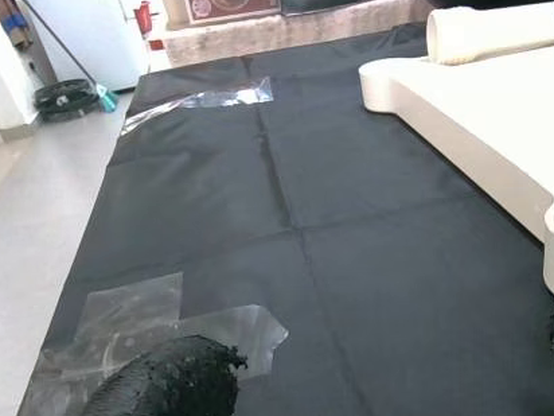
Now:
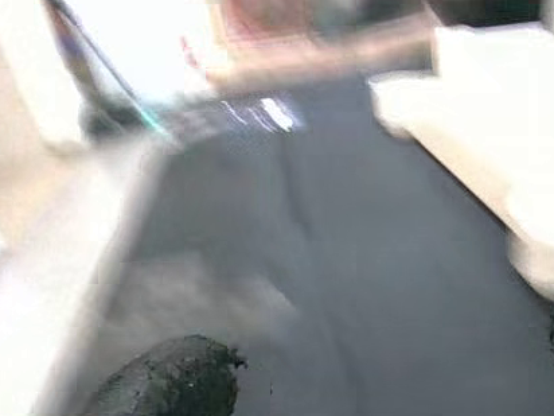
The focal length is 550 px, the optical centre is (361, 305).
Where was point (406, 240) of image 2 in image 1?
[407, 237]
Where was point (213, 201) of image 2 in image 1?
[182, 190]
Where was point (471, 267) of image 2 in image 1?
[484, 269]
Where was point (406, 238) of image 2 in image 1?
[407, 235]
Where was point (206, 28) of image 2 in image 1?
[169, 3]
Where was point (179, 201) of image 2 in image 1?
[144, 190]
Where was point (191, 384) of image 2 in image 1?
on the gripper
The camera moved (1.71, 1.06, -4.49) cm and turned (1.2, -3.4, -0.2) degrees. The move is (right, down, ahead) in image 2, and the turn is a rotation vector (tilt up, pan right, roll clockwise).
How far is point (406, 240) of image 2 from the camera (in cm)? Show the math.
Match in image 1: (407, 237)
Lens distortion: small
With the camera's turn undone = (407, 237) rotated by (-1.2, 3.4, 0.2) degrees = (440, 248)
Shift in x = 440 - 406 = 34 px
Pixels from centre = 440 - 361 = 79 px
Depth = (focal length * move right - pixels from centre * move ahead) / shift = (550 * 1.71 - 79 * (-4.49)) / 34 = (940.5 - (-354.71)) / 34 = 1295.21 / 34 = 38.1 cm
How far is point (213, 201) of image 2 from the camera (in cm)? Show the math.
Match in image 1: (182, 190)
Lens distortion: small
With the camera's turn undone = (182, 190) rotated by (-1.2, 3.4, 0.2) degrees = (218, 203)
Shift in x = 218 - 213 = 5 px, too small to triangulate
Depth ~ 48.8 cm
